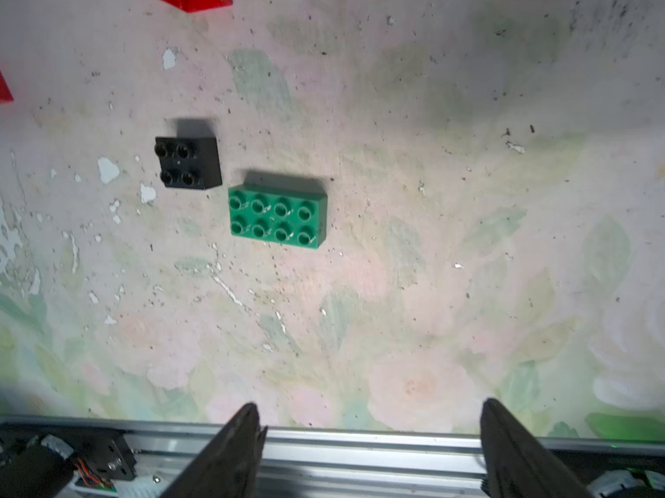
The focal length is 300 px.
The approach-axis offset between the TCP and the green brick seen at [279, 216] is 118 millimeters.
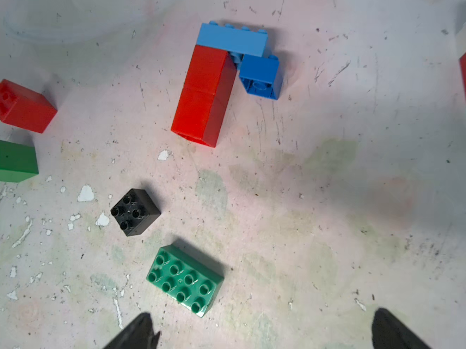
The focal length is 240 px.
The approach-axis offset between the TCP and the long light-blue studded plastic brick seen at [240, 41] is 177 millimeters.
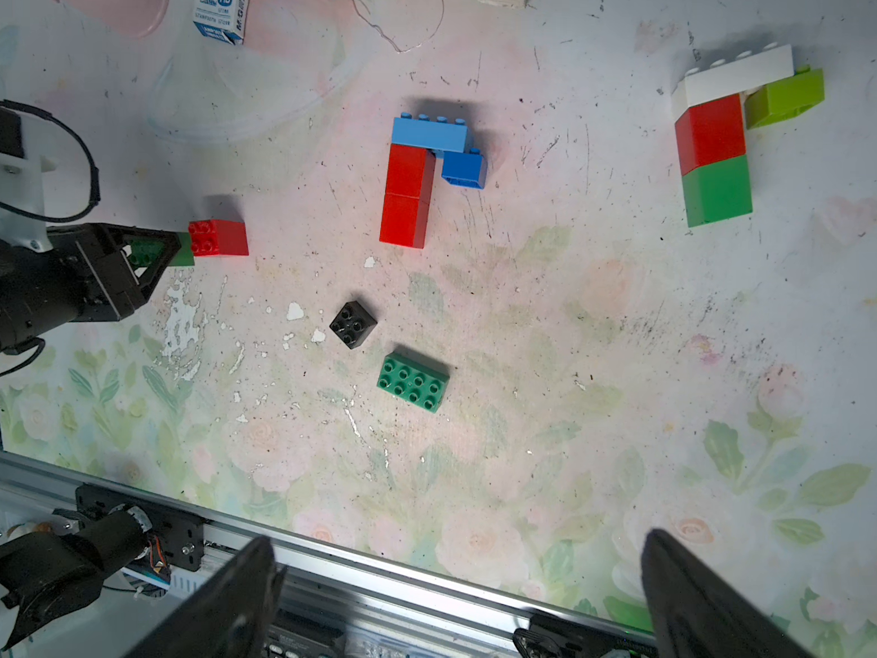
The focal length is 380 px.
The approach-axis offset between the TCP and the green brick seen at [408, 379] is 248 millimeters.
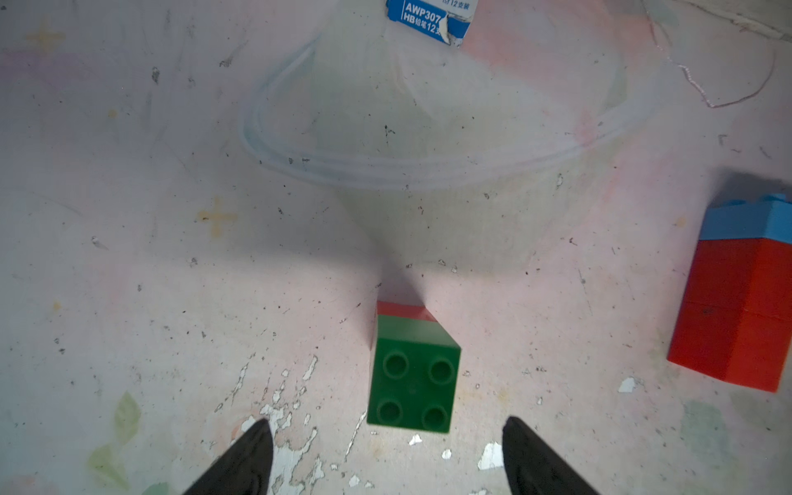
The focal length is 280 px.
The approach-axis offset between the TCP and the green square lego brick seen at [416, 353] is 14 millimeters.
